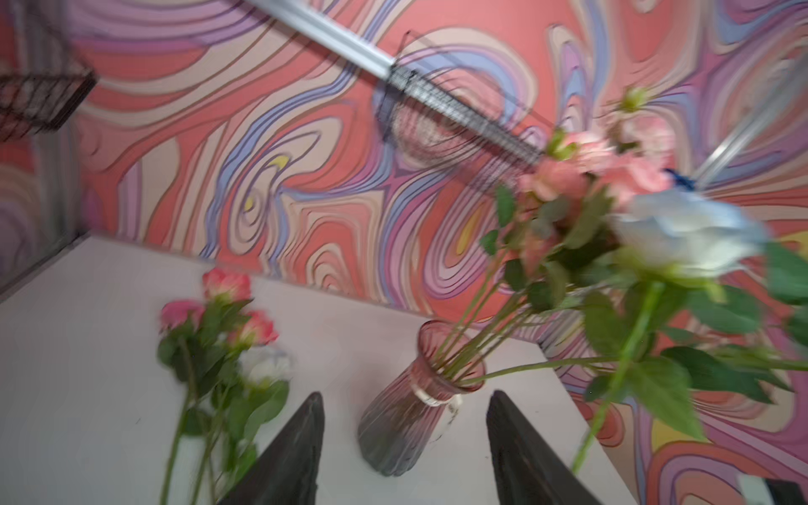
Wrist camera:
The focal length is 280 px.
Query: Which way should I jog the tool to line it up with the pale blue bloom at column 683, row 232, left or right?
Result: With respect to the fingers, the pale blue bloom at column 683, row 232 is located on the right.
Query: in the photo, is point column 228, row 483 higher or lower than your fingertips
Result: In the photo, point column 228, row 483 appears lower than the fingertips.
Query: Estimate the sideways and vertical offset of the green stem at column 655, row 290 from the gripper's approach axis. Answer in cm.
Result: The sideways and vertical offset from the gripper's axis to the green stem at column 655, row 290 is 18.5 centimetres to the right and 3.1 centimetres down.
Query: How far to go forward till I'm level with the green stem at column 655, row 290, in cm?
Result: Along the tool axis, the green stem at column 655, row 290 sits beyond the tool tip by 10.9 centimetres.
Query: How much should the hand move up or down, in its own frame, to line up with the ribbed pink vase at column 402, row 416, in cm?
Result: For the arm to point straight at the ribbed pink vase at column 402, row 416, its up/down shift in the gripper frame is 27.2 centimetres down.
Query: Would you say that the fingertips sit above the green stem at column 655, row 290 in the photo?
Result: No.
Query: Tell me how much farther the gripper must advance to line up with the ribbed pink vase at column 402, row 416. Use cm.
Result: The along-axis distance from the fingertips to the ribbed pink vase at column 402, row 416 works out to 18.4 centimetres.
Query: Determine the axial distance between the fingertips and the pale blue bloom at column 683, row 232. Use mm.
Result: Counting only the direction the gripper points, the pale blue bloom at column 683, row 232 is ahead of the jaw tips by 99 millimetres.
